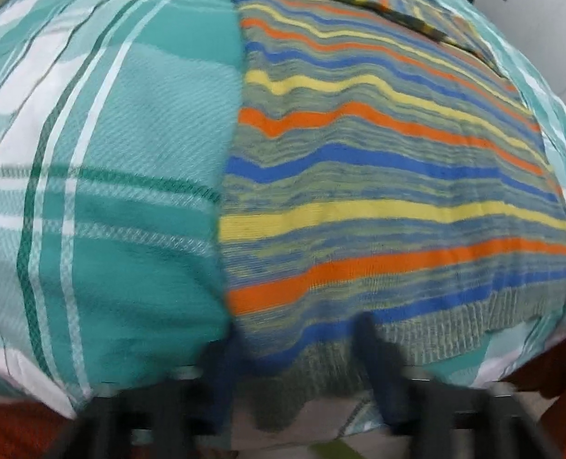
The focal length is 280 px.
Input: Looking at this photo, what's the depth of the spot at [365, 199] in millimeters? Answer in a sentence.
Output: The camera sees the spot at [365, 199] at a depth of 124 mm.
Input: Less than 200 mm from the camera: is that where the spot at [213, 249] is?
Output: yes
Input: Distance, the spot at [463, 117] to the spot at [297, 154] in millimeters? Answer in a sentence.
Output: The vector from the spot at [463, 117] to the spot at [297, 154] has a length of 148 mm.
